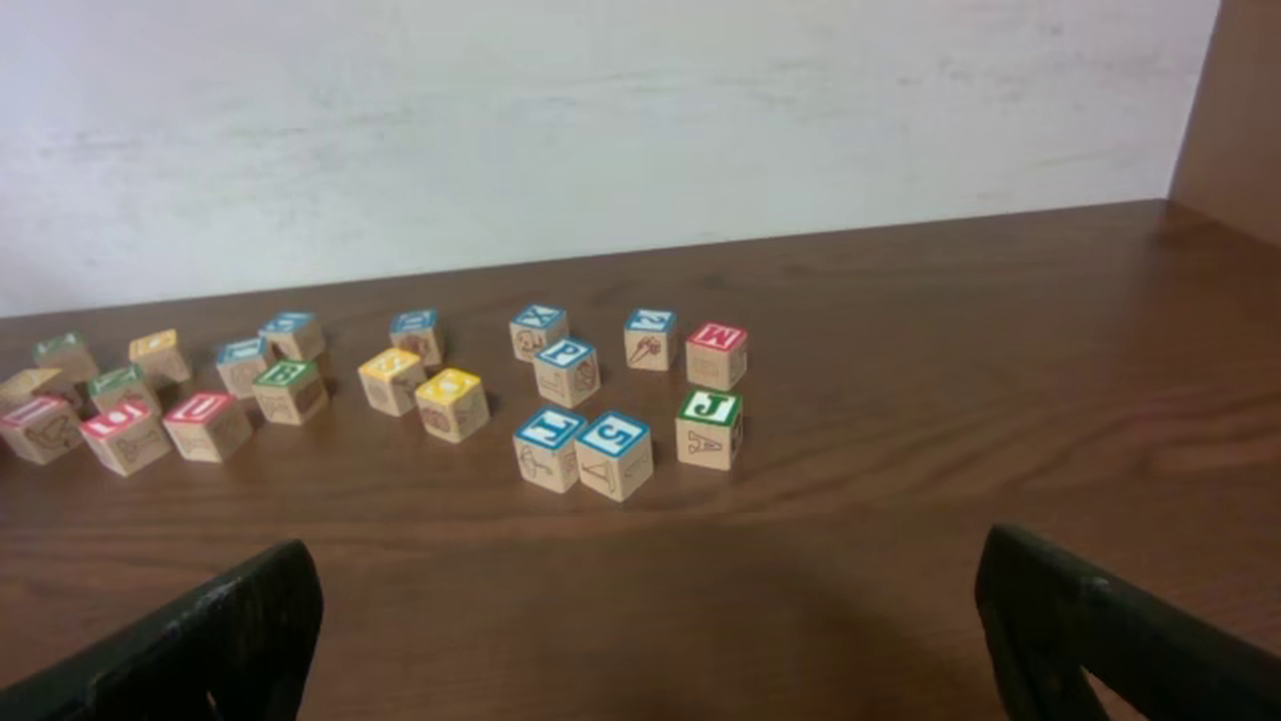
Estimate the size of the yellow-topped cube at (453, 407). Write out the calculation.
Physical size ≈ 4.2 cm
Edge pixels: (442, 373), (464, 437)
Size in pixels = √((464 − 442)² + (437 − 373)²) = 68 px
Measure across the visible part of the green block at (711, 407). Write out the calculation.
Physical size ≈ 3.1 cm
Edge pixels: (683, 402), (738, 412)
Size in pixels = √((738 − 683)² + (412 − 402)²) = 56 px
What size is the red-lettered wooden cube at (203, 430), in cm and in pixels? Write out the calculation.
Physical size ≈ 4.1 cm
Edge pixels: (179, 447), (239, 407)
Size in pixels = √((239 − 179)² + (447 − 407)²) = 72 px
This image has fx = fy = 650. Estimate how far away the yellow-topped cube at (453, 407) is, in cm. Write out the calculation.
Distance = focal length × physical size / size in pixels = 650 × 4.2 / 68 = 40.1 cm
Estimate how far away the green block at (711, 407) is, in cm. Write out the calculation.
Distance = focal length × physical size / size in pixels = 650 × 3.1 / 56 = 36.0 cm
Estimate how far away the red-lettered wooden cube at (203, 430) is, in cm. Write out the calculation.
Distance = focal length × physical size / size in pixels = 650 × 4.1 / 72 = 37.0 cm
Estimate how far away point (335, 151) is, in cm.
55.1
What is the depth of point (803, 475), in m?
0.344
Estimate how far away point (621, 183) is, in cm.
58.4
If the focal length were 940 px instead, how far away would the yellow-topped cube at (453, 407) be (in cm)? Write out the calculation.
Distance = focal length × physical size / size in pixels = 940 × 4.2 / 68 = 58.1 cm
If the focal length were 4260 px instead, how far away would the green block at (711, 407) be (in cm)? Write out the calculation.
Distance = focal length × physical size / size in pixels = 4260 × 3.1 / 56 = 235.8 cm
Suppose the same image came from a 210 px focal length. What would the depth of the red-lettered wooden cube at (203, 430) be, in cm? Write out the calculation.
Distance = focal length × physical size / size in pixels = 210 × 4.1 / 72 = 12.0 cm
